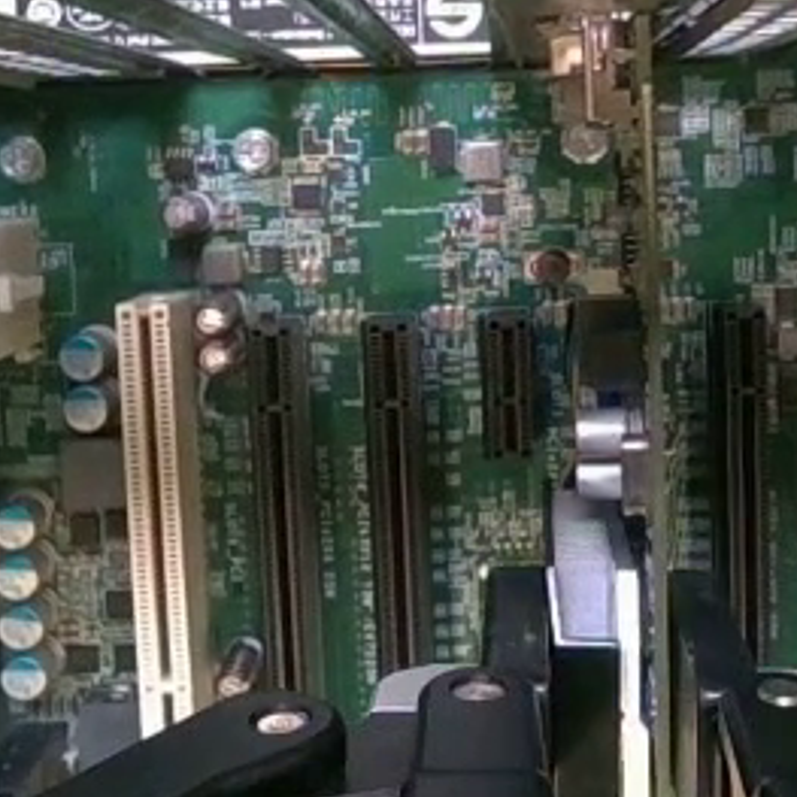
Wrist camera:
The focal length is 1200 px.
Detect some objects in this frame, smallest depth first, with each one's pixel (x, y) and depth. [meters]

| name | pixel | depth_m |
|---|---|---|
| cylindrical capacitor | [86, 356] | 0.209 |
| cylindrical capacitor | [89, 410] | 0.209 |
| black expansion slot | [734, 331] | 0.211 |
| black expansion slot | [277, 350] | 0.211 |
| cylindrical capacitor | [25, 677] | 0.211 |
| black expansion slot | [389, 343] | 0.211 |
| black expansion slot | [507, 337] | 0.211 |

